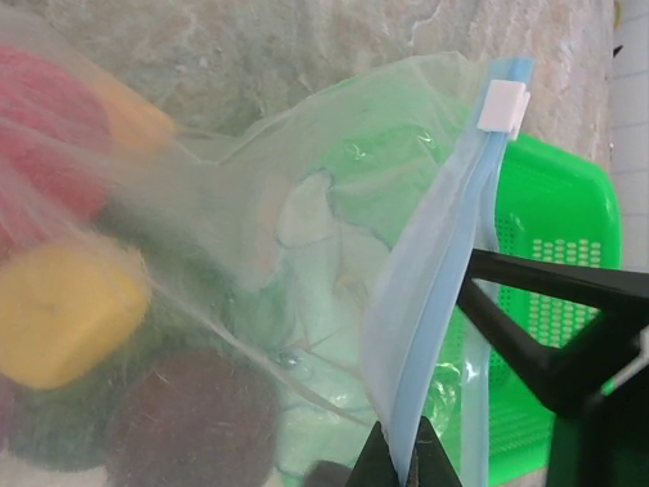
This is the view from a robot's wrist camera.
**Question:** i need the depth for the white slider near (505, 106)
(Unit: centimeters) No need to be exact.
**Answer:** 14 centimeters

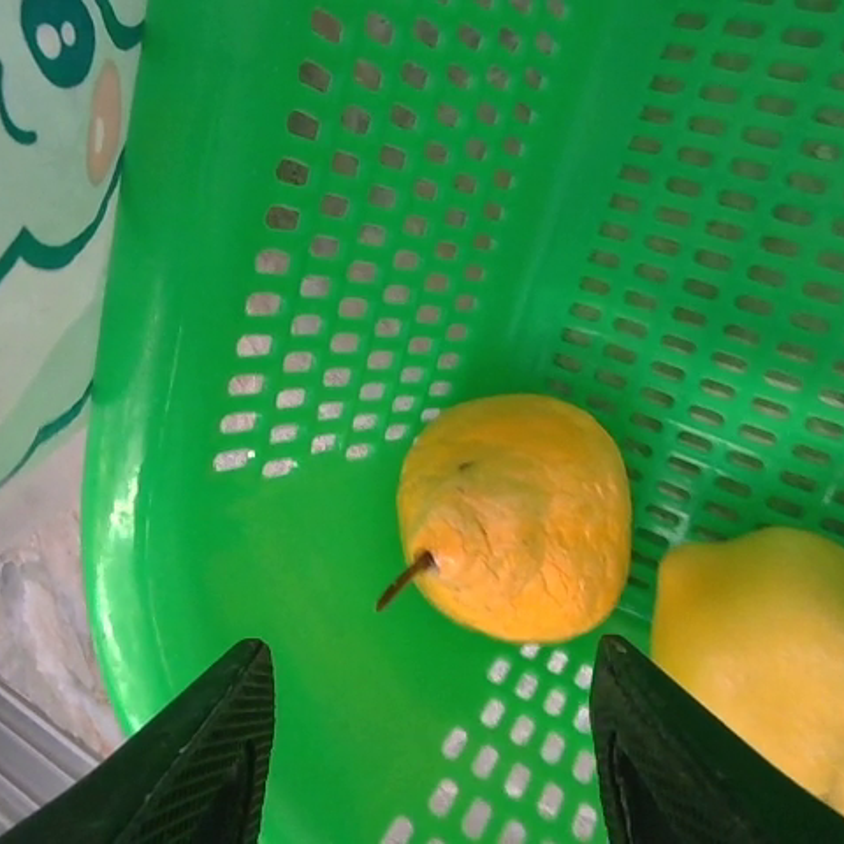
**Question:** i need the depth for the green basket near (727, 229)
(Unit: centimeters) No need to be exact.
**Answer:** 15 centimeters

